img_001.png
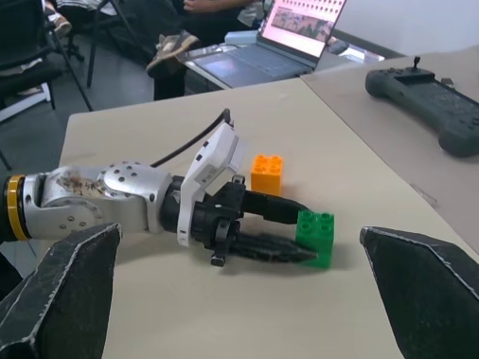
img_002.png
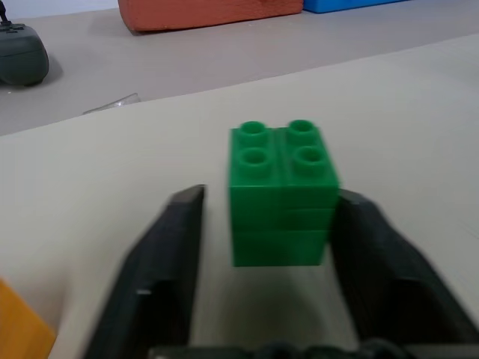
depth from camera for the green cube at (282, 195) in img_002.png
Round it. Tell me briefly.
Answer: The green cube at (282, 195) in img_002.png has a depth from the camera of 8 centimeters.
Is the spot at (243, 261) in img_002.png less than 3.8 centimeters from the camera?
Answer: no
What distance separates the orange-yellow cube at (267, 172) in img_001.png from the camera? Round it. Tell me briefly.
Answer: The orange-yellow cube at (267, 172) in img_001.png sits 37 centimeters from the camera.
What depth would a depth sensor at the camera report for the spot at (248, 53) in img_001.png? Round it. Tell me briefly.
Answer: The spot at (248, 53) in img_001.png appears at a camera distance of 122 centimeters.
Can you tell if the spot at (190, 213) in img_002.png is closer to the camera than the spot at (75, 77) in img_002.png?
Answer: yes
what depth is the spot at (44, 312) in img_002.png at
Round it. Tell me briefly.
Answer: The distance from the camera to the spot at (44, 312) in img_002.png is 9 centimeters.
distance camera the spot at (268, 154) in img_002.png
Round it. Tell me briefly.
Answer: The depth of the spot at (268, 154) in img_002.png is 8 centimeters.
